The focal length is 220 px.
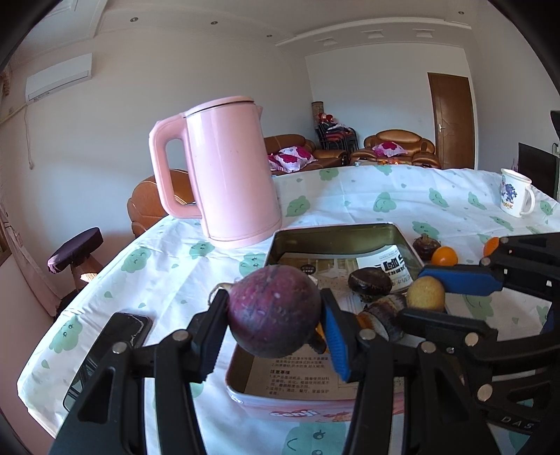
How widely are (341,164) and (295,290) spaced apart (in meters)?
3.462

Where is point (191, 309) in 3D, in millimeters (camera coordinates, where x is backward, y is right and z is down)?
(-218, -92, 79)

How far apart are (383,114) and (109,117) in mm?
4415

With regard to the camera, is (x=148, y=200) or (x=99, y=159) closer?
(x=148, y=200)

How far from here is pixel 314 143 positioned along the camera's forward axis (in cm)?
375.0

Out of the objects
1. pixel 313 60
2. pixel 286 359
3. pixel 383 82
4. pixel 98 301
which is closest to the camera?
pixel 286 359

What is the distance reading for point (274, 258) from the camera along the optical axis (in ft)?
0.791

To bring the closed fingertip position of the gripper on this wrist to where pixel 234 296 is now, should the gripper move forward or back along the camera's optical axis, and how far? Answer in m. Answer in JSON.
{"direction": "back", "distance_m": 0.030}

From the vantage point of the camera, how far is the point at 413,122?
2979mm

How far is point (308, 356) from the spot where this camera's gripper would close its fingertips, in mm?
69

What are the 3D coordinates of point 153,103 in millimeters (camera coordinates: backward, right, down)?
(-1767, -1361, -1528)

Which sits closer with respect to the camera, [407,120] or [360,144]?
[407,120]

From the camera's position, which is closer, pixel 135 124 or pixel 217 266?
pixel 217 266

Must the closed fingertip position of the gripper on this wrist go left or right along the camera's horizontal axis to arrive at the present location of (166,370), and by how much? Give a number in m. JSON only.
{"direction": "left", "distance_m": 0.036}

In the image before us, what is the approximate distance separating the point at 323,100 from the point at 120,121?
398.7cm

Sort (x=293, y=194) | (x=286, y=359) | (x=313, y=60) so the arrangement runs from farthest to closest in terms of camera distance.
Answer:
(x=313, y=60), (x=293, y=194), (x=286, y=359)

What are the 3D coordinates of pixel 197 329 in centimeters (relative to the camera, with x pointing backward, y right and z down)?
(-8.1, -3.2, 3.8)

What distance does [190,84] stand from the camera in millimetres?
2023

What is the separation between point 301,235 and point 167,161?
22.4 cm

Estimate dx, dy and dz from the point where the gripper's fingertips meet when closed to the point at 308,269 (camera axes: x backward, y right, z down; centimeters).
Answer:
(-12.2, 4.2, 0.1)

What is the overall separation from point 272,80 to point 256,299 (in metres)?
4.091

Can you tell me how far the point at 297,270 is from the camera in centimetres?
10.8

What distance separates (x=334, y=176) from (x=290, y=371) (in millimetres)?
398

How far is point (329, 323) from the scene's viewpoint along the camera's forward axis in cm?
9.2

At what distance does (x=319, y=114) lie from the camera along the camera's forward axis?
380.2cm

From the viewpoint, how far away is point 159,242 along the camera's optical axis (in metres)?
0.349

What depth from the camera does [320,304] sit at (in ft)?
0.332
